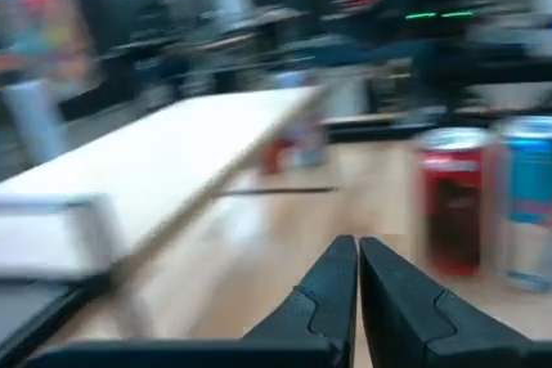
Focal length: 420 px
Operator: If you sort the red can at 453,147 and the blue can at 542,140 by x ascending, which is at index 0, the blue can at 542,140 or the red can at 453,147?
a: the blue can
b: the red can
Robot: b: the red can
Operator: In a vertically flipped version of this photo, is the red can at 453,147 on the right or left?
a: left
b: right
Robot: b: right
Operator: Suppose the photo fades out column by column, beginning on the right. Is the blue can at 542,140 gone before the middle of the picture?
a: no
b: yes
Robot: b: yes
